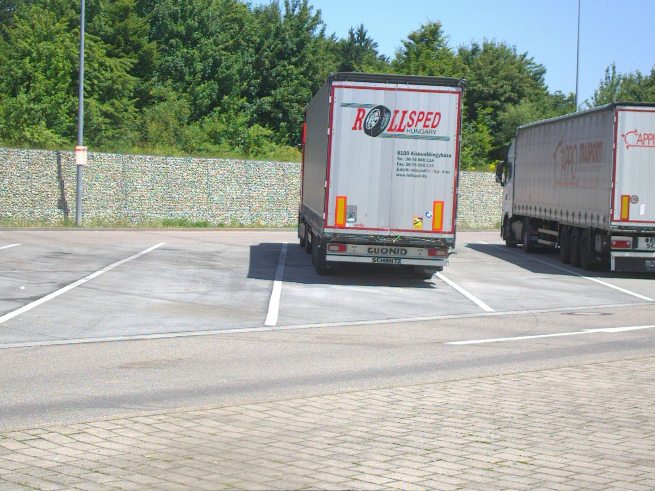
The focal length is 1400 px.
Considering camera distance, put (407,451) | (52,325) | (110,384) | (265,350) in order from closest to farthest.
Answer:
(407,451)
(110,384)
(265,350)
(52,325)

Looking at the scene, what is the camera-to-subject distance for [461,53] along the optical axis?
70.8 metres

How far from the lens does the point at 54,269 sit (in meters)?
27.2

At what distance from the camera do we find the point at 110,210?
4913 centimetres

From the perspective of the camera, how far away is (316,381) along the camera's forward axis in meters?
12.4

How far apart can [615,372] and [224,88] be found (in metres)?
45.6

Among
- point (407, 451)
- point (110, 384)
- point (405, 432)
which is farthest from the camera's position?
point (110, 384)

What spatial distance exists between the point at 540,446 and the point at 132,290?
15297 mm

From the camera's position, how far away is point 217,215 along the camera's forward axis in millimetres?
52650

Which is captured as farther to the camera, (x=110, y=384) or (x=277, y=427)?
(x=110, y=384)

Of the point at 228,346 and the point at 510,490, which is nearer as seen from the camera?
the point at 510,490

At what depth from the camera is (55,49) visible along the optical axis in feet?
168

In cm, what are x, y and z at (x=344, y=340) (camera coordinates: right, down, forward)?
(20, 113, 1678)

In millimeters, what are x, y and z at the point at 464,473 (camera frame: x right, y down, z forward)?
(745, 1237, 7671)

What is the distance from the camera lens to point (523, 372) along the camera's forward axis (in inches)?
479

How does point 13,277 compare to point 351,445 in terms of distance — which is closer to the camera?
point 351,445

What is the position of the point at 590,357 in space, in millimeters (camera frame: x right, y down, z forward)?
(2778, 1174, 14859)

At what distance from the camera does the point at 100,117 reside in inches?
2039

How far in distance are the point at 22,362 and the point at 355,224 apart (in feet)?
44.3

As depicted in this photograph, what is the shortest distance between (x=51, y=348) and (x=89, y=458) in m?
7.91

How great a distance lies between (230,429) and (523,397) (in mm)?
2849

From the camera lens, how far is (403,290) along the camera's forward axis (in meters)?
26.1

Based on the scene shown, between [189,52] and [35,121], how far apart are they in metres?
8.68
